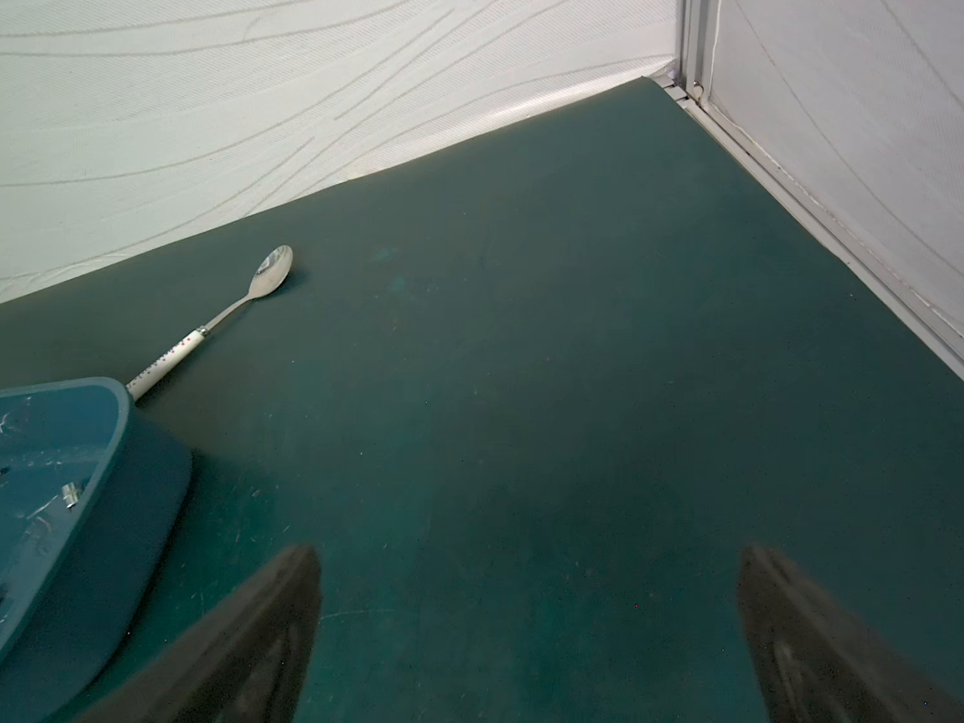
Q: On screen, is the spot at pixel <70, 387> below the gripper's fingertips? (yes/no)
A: No.
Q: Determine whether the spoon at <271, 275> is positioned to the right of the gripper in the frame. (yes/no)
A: No
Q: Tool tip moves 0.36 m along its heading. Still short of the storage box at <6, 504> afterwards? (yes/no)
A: No
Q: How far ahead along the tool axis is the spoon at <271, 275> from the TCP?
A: Measured along the approach axis, the fingertips are short of the spoon at <271, 275> by 0.307 m.
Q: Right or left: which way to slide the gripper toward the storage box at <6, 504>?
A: In this image, the storage box at <6, 504> sits on the gripper's left.
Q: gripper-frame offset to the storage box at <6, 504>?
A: The hand-frame displacement from the fingertips to the storage box at <6, 504> is 0.358 m left, 0.152 m down and 0.156 m forward.
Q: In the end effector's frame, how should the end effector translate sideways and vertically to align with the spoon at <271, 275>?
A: To center the spoon at <271, 275> on the tool axis, the gripper moves 0.222 m left and 0.048 m down.
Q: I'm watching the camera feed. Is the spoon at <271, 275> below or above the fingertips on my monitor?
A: The spoon at <271, 275> appears above the fingertips in the frame.
